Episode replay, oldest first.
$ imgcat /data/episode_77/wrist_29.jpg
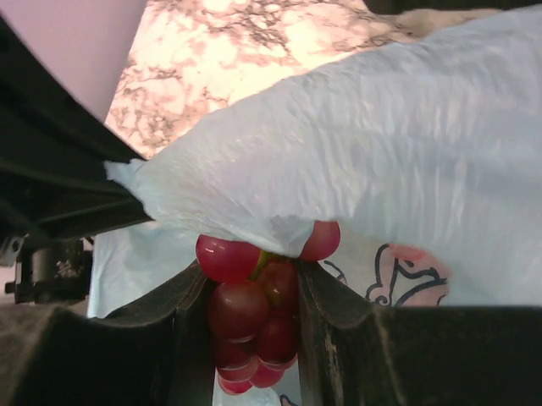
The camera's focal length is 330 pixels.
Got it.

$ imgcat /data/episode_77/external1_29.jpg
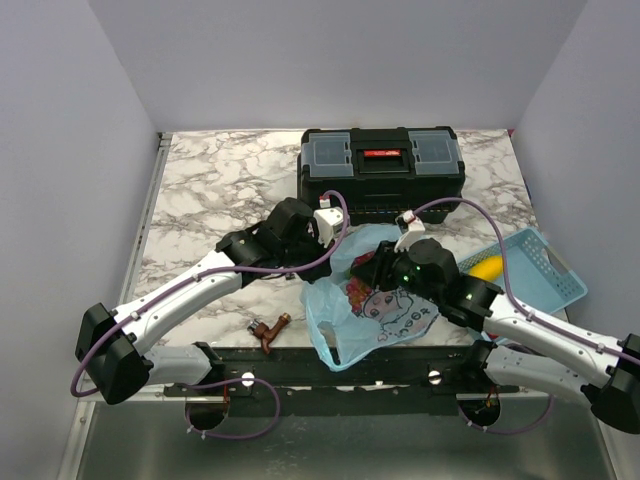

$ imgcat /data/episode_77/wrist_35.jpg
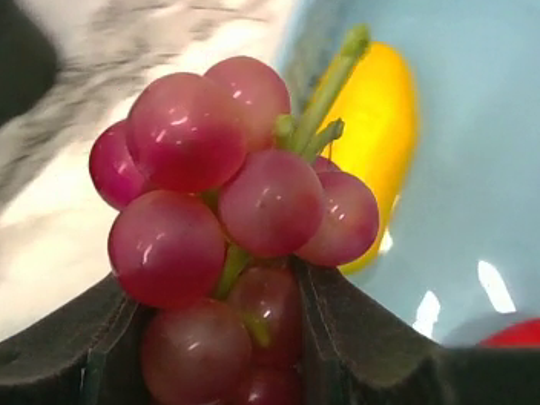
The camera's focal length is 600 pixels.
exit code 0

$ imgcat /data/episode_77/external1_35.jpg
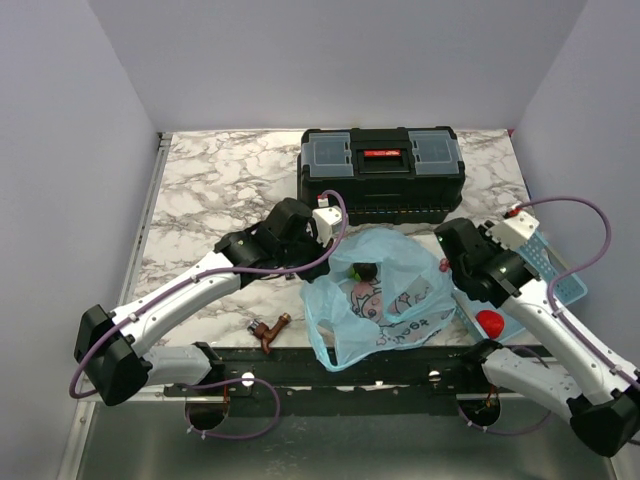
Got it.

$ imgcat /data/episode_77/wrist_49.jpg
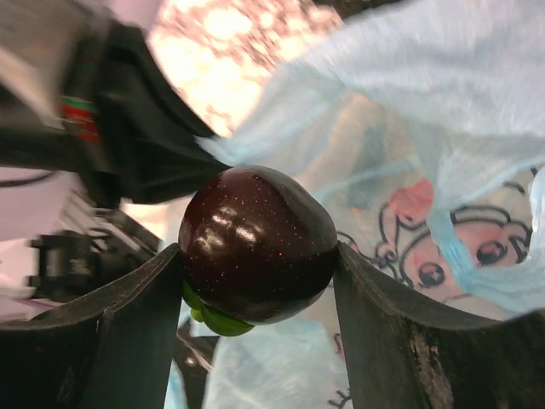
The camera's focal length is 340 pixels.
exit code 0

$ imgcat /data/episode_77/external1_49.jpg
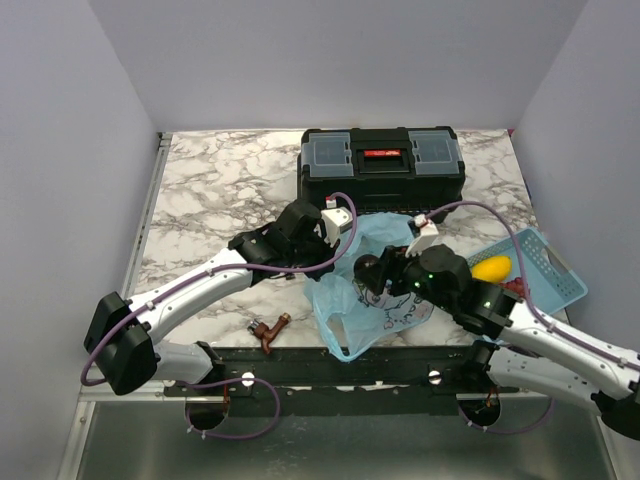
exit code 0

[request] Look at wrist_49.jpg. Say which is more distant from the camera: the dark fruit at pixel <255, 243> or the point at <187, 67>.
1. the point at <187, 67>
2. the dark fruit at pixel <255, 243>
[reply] 1.
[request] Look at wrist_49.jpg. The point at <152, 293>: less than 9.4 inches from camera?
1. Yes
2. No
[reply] 1.
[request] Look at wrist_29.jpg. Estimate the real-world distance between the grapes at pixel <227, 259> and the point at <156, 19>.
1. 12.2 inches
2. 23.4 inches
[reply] 2.
